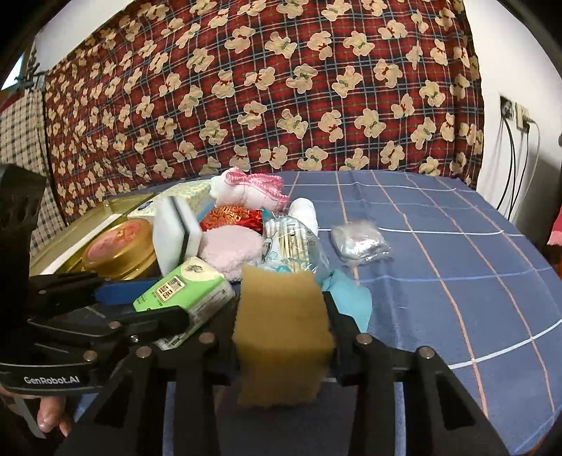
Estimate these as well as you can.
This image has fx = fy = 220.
point <169, 388> camera depth (centimeters): 10.7
the cotton-swab bag located at <289, 245> vs the teal cloth located at <349, 298> farther: cotton-swab bag
camera-to-point <184, 86> distance (centimeters): 39.9
3D distance between the teal cloth located at <349, 298> and the cotton-swab bag located at <289, 245> (centimeters): 6.5
foreground pick, point <242, 291> vs point <138, 207>: point <242, 291>
nearest pick (point <153, 231>, point <246, 178>): point <153, 231>
